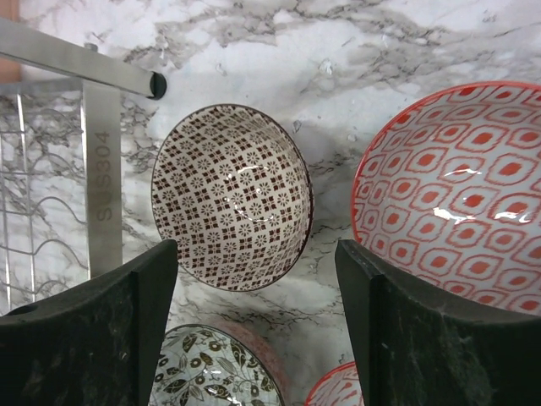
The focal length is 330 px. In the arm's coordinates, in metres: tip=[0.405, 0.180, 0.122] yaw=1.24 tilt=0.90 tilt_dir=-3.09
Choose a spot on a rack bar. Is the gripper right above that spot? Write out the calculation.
Rack bar: at (44, 51)
Where the gripper would land: (320, 220)
Error right in the picture ~ -0.144 m
Error up in the picture ~ 0.108 m
Picture right, in the arm's axes = (cos(yaw), sin(yaw)) = (cos(1.24), sin(1.24)) = (0.325, 0.946)
Picture up, in the arm's axes = (-sin(yaw), cos(yaw)) = (-0.946, 0.325)
Move = error right * picture right + error up * picture up = -0.144 * (0.325, 0.946) + 0.108 * (-0.946, 0.325) = (-0.149, -0.101) m
New position = tip + move = (0.405, 0.180) + (-0.149, -0.101) = (0.256, 0.079) m
Distance to move = sqrt((-0.149)**2 + (-0.101)**2) = 0.180 m
Lined up (within 0.02 m)? 0.180 >= 0.02, so no
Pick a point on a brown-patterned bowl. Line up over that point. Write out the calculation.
Brown-patterned bowl: at (233, 196)
Where the gripper would land: (320, 220)
Error right in the picture ~ -0.065 m
Error up in the picture ~ 0.017 m
Picture right, in the arm's axes = (cos(yaw), sin(yaw)) = (cos(1.24), sin(1.24)) = (0.325, 0.946)
Picture up, in the arm's axes = (-sin(yaw), cos(yaw)) = (-0.946, 0.325)
Move = error right * picture right + error up * picture up = -0.065 * (0.325, 0.946) + 0.017 * (-0.946, 0.325) = (-0.037, -0.056) m
New position = tip + move = (0.405, 0.180) + (-0.037, -0.056) = (0.368, 0.124) m
Distance to move = sqrt((-0.037)**2 + (-0.056)**2) = 0.067 m
Already lined up (within 0.02 m)? 0.067 >= 0.02, so no
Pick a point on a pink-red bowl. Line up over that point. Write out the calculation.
Pink-red bowl: at (445, 196)
Where the gripper would land: (320, 220)
Error right in the picture ~ 0.081 m
Error up in the picture ~ 0.018 m
Picture right, in the arm's axes = (cos(yaw), sin(yaw)) = (cos(1.24), sin(1.24)) = (0.325, 0.946)
Picture up, in the arm's axes = (-sin(yaw), cos(yaw)) = (-0.946, 0.325)
Move = error right * picture right + error up * picture up = 0.081 * (0.325, 0.946) + 0.018 * (-0.946, 0.325) = (0.009, 0.082) m
New position = tip + move = (0.405, 0.180) + (0.009, 0.082) = (0.414, 0.262) m
Distance to move = sqrt(0.009**2 + 0.082**2) = 0.082 m
Already lined up (within 0.02 m)? 0.082 >= 0.02, so no
